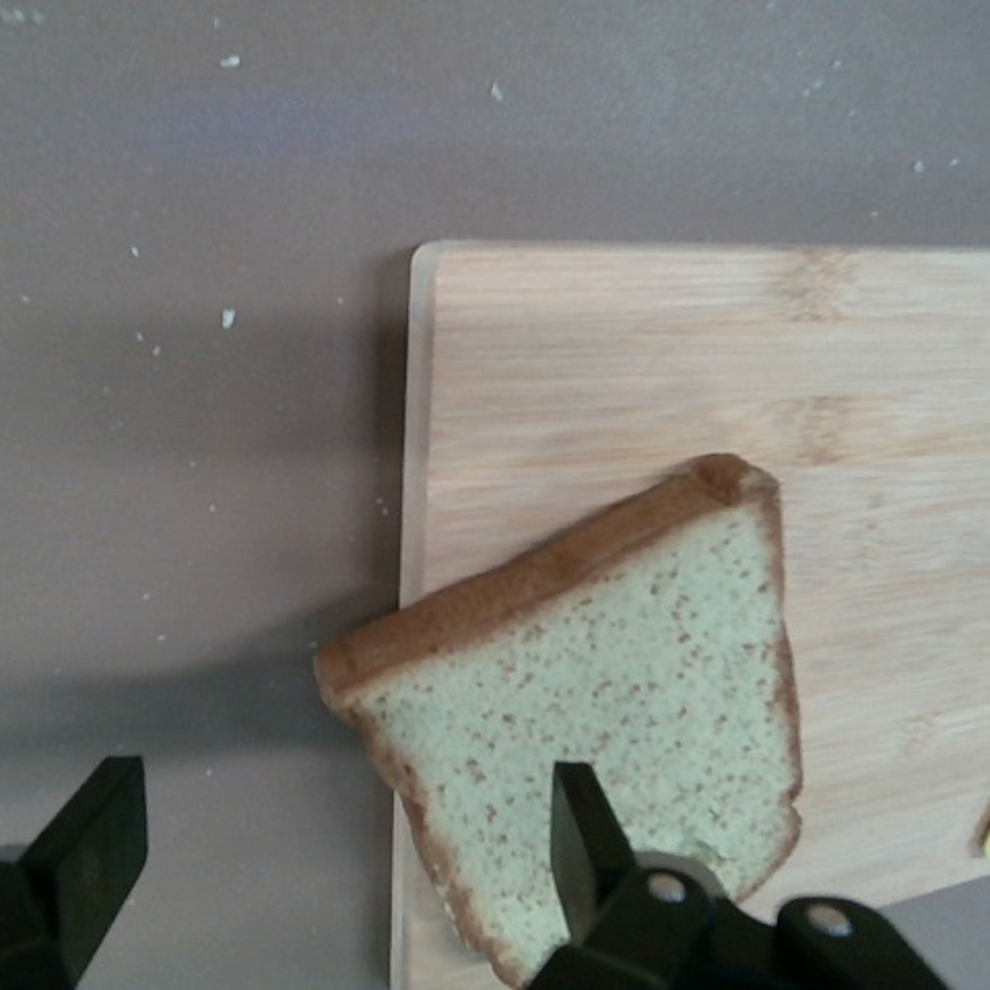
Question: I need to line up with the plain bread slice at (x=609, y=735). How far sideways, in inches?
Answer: 2.4 inches right or so.

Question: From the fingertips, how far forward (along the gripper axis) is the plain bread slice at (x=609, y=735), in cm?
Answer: That'd be 3.5 centimetres.

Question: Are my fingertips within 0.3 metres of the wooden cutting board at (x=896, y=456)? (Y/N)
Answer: Y

